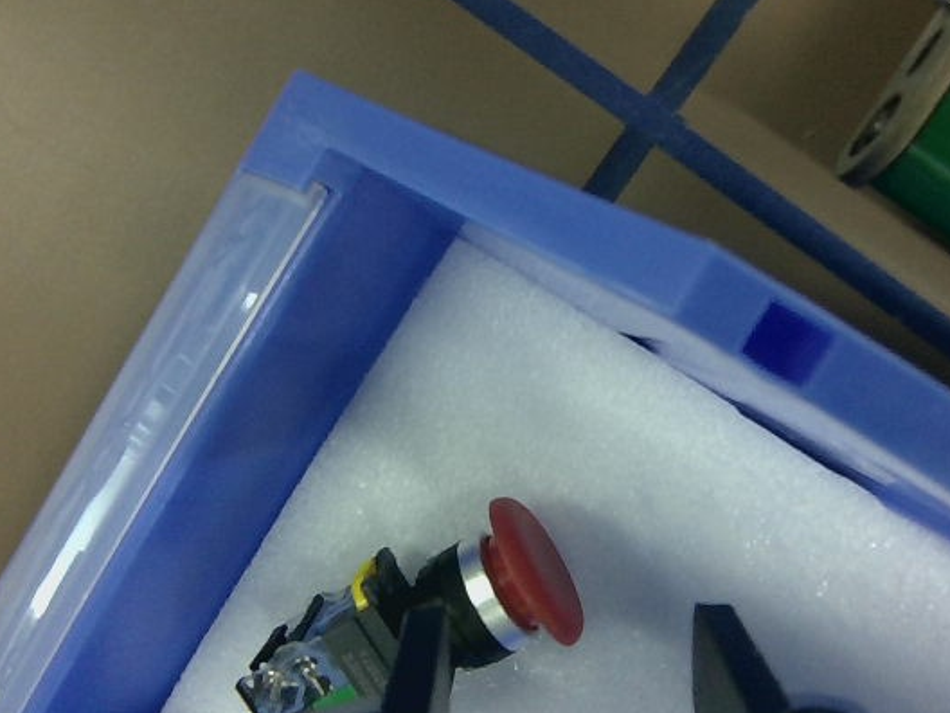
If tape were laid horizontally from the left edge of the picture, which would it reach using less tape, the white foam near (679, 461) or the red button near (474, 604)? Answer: the red button
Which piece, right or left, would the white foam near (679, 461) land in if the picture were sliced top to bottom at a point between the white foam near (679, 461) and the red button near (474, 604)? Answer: right
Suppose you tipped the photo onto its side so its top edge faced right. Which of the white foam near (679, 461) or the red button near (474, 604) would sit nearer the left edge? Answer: the red button
